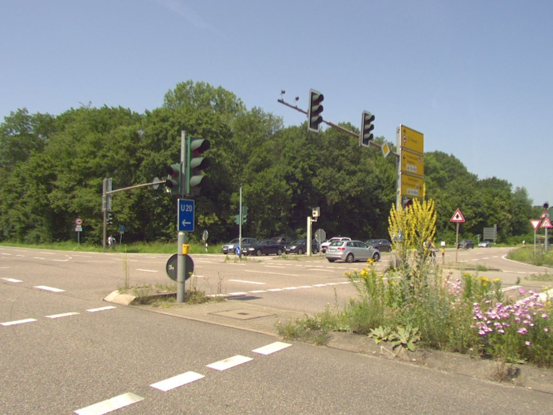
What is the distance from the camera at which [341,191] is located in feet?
197

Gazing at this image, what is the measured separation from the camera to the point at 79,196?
157 feet

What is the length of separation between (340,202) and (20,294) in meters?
57.7

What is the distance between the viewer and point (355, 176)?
62809 mm

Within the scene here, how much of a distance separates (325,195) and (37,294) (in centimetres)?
5187

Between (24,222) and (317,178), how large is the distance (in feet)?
142

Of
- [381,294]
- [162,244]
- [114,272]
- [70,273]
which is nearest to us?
[381,294]

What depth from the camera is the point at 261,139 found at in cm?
5374

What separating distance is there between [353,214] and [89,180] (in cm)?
3832

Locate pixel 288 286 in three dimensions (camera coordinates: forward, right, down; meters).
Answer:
(12.52, 0.36, 2.27)

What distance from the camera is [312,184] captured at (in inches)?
2293

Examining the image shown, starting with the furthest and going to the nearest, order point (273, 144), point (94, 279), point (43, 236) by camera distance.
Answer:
point (273, 144) > point (43, 236) > point (94, 279)

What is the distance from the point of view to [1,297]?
9.31m

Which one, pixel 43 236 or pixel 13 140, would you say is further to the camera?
pixel 13 140

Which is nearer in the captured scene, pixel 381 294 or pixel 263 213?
pixel 381 294

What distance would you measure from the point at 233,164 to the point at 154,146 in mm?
13464

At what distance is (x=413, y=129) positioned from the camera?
19998mm

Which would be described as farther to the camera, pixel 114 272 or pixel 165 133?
pixel 165 133

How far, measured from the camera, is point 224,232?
5058cm

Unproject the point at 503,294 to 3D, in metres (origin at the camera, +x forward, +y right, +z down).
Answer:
(5.11, 2.70, 1.01)

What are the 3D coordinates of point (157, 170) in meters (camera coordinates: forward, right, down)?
(51.19, -14.13, -4.25)

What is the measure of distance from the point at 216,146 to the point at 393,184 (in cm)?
3593

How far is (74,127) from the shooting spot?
2329 inches
